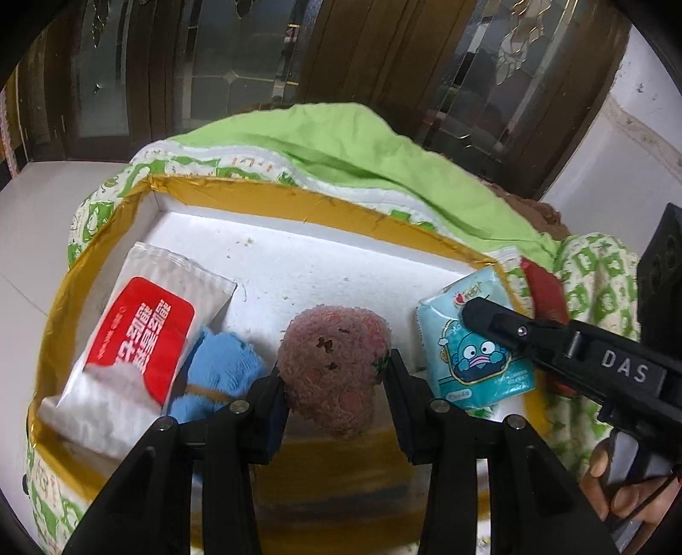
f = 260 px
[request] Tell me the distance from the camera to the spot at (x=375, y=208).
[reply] Roughly 20.5 cm from the viewpoint.
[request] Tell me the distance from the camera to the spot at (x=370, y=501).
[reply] Roughly 9.8 cm from the viewpoint.
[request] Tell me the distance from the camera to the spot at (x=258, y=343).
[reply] Roughly 14.5 cm from the viewpoint.
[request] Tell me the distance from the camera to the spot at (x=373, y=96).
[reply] Roughly 66.2 cm from the viewpoint.
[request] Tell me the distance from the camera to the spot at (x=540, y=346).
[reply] Roughly 9.4 cm from the viewpoint.
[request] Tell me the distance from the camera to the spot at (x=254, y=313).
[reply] Roughly 15.3 cm from the viewpoint.
